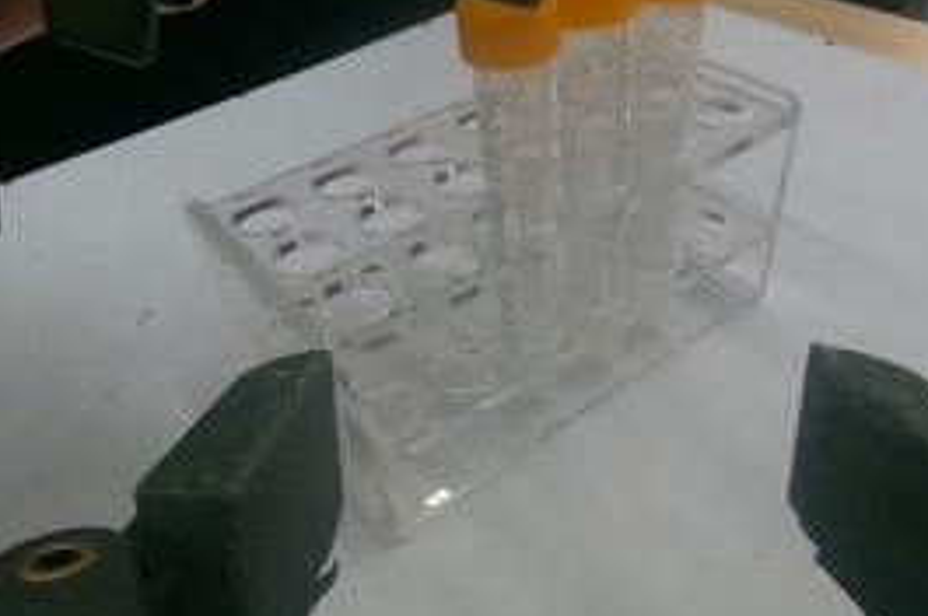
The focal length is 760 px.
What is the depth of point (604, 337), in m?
0.233
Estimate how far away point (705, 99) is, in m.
0.221
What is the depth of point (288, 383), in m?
0.090
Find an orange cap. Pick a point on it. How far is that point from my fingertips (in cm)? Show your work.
Where the fingertips would meet: at (574, 453), depth ≈ 11.2 cm
Orange cap: at (506, 33), depth ≈ 14.7 cm
Ahead = object depth - fingertip depth = 14.7 - 11.2 = 3.5 cm
Right of the fingertips ≈ -1.0 cm
Down from the fingertips ≈ -8.0 cm
Distance = sqrt(ahead^2 + right^2 + down^2) = sqrt(3.5^2 + (-1.0)^2 + (-8.0)^2) = 8.8 cm
